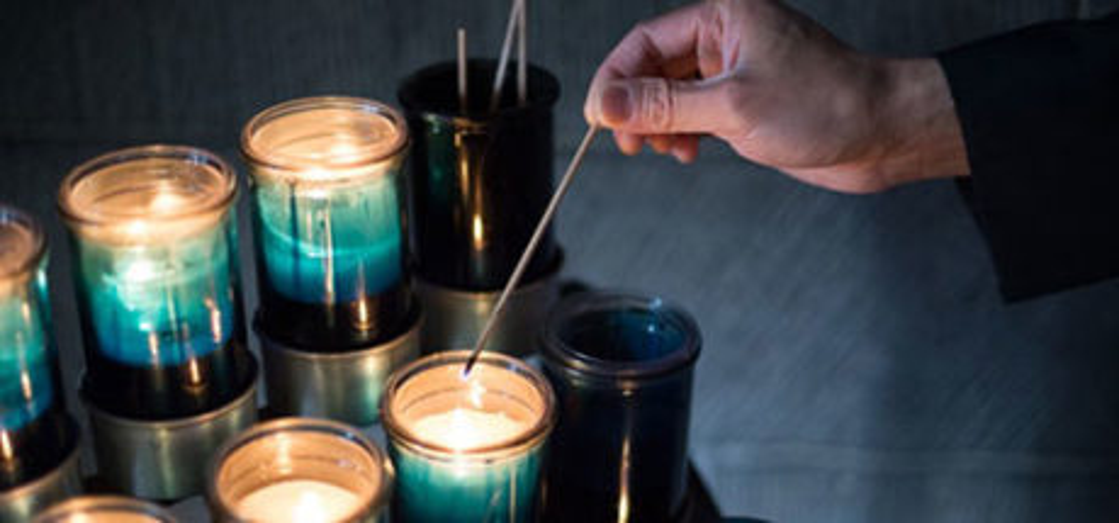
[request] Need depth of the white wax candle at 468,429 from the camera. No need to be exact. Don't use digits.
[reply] twenty-nine inches
